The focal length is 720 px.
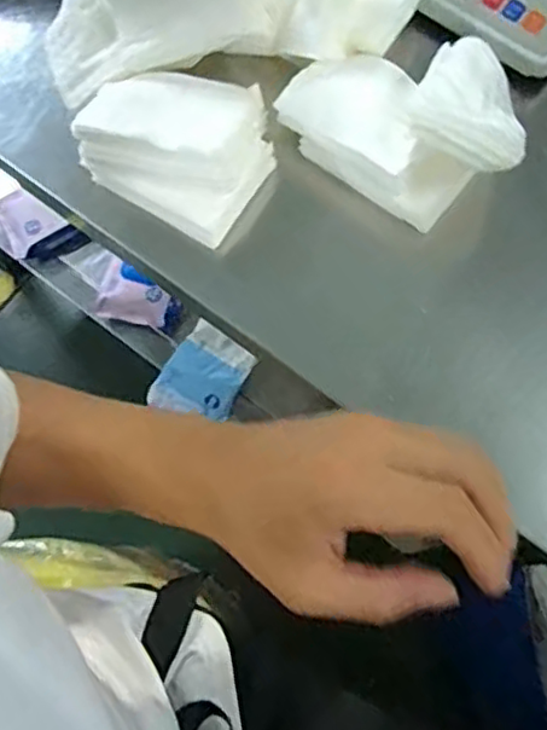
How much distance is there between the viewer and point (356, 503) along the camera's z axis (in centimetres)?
31.5

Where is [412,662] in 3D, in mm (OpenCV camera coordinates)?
(117, 245, 620)

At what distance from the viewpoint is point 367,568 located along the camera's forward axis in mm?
331

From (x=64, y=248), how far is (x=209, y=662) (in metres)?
0.708

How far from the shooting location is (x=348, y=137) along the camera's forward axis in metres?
0.428

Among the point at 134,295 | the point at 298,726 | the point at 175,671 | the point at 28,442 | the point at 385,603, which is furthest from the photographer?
the point at 134,295

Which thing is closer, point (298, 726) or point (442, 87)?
point (442, 87)

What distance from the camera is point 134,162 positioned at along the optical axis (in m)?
0.433

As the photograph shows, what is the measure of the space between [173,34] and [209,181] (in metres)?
0.094

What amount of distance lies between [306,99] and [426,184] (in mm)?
94

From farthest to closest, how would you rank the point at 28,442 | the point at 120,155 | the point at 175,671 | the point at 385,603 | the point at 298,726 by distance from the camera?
the point at 298,726 > the point at 175,671 > the point at 120,155 > the point at 28,442 > the point at 385,603

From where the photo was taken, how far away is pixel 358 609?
32.7cm

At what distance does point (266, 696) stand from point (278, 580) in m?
0.351

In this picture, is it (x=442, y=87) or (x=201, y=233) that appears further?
(x=201, y=233)

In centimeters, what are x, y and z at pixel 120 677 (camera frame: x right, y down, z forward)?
(-9.4, 19.1, 47.9)

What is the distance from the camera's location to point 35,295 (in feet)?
4.580

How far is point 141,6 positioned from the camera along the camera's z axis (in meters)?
0.422

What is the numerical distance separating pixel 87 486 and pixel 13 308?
112.7 cm

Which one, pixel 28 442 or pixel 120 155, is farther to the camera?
pixel 120 155

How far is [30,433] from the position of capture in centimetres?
37.7

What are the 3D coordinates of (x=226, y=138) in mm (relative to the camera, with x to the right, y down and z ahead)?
(-27, -132, 407)

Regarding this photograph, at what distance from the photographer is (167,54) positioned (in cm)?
44.1
